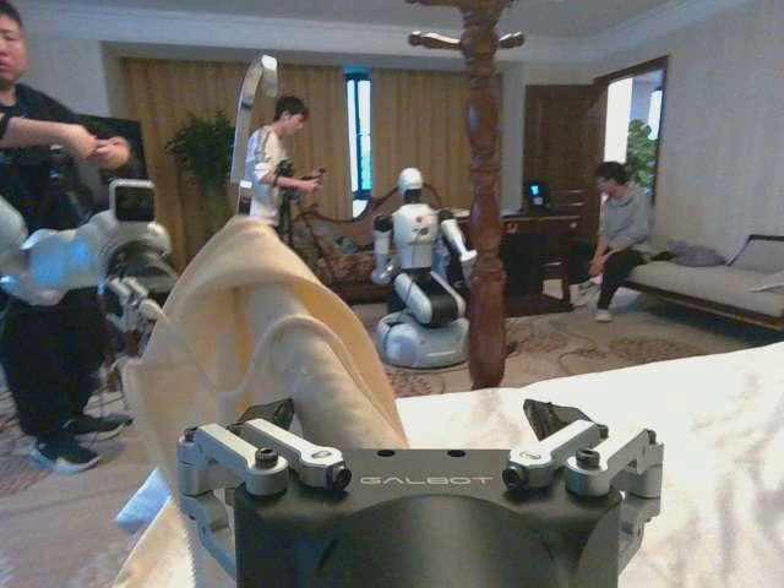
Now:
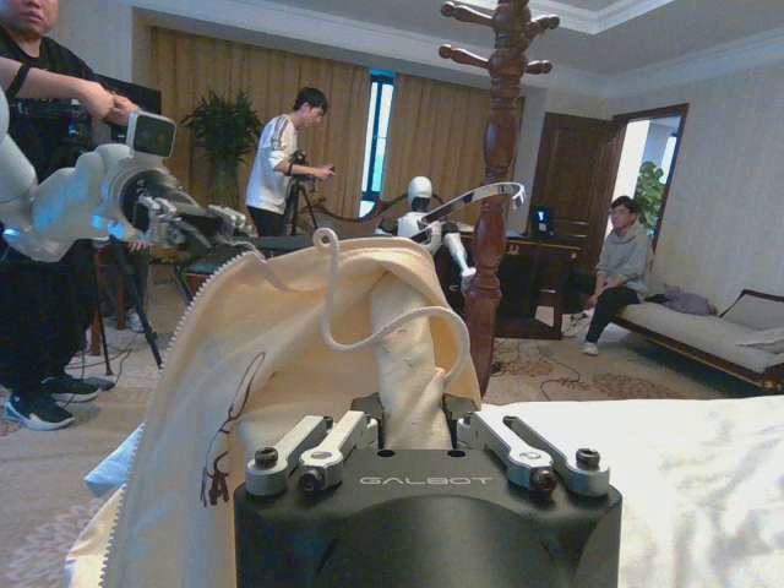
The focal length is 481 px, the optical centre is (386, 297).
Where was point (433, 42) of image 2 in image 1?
[401, 31]
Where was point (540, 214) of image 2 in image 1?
[534, 189]
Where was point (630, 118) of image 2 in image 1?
[611, 78]
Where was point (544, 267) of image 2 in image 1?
[545, 241]
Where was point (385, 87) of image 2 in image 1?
[361, 84]
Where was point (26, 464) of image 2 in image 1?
[59, 509]
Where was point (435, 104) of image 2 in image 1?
[413, 94]
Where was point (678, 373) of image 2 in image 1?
[694, 328]
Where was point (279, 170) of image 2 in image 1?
[266, 183]
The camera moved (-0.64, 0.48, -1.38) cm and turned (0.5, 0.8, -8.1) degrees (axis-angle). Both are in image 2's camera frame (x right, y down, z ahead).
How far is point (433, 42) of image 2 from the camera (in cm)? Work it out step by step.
Match in image 1: (401, 31)
Lens distortion: small
With the camera's turn undone = (401, 31) rotated by (-0.5, -0.8, 8.1) degrees = (431, 41)
Parallax in x = 431 − 433 = -2 px, too small to triangulate
Depth by eye ≈ 434.5 cm
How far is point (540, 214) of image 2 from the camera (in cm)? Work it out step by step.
Match in image 1: (534, 189)
Lens distortion: small
With the camera's turn undone = (534, 189) rotated by (-0.5, -0.8, 8.1) degrees = (540, 215)
Parallax in y = 215 − 214 = 1 px, too small to triangulate
Depth by eye ≈ 382.3 cm
